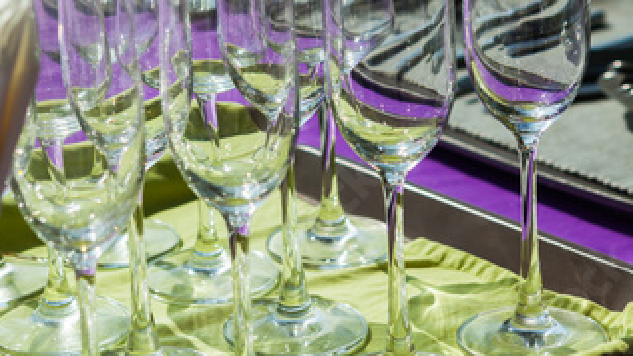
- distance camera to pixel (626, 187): 910mm
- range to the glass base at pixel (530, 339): 812mm
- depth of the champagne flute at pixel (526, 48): 813mm
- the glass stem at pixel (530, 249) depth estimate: 823mm
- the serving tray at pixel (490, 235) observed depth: 892mm
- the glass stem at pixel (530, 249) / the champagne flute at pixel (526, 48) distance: 86mm
